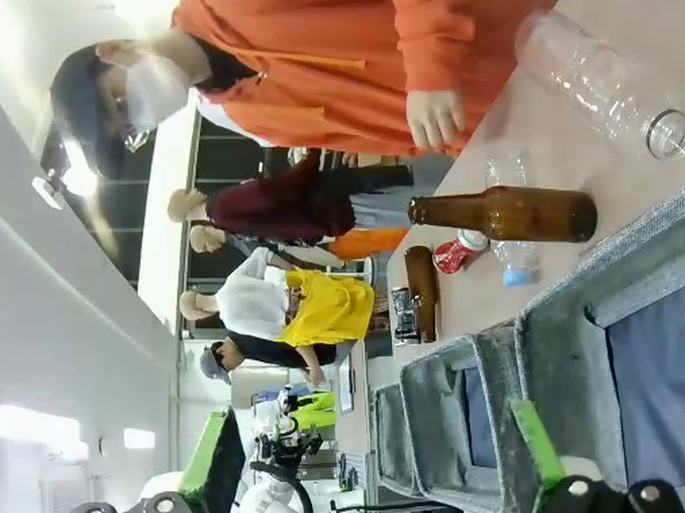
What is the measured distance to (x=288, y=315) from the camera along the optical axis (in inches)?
100.68

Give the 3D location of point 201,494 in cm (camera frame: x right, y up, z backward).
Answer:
(-3.2, -5.3, -9.9)

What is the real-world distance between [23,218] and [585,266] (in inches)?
121.70

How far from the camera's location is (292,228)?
219.8cm

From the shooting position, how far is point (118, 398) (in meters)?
3.594

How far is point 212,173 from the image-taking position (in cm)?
545.7

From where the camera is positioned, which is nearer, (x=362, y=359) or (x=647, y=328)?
(x=647, y=328)

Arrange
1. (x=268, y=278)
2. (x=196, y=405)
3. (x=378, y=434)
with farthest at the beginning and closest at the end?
(x=196, y=405) → (x=268, y=278) → (x=378, y=434)

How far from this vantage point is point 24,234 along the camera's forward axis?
2.567 meters

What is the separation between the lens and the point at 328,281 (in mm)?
2592

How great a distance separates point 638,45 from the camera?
1.189 feet

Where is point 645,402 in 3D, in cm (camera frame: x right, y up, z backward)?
(26.6, -12.6, -36.0)

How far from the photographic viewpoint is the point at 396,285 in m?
1.256

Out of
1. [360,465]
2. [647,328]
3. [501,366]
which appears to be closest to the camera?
[647,328]

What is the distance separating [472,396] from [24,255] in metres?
2.786

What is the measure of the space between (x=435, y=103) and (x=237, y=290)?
2.106m

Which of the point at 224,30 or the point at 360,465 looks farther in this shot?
the point at 360,465

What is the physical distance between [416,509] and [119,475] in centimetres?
232.6

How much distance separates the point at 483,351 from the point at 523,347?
81mm

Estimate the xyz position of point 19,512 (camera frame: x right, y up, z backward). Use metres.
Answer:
(-1.671, -1.272, -1.876)

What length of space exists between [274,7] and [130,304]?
13.286 ft

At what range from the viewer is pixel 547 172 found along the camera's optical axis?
0.543 meters

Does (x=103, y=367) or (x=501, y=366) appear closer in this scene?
(x=501, y=366)
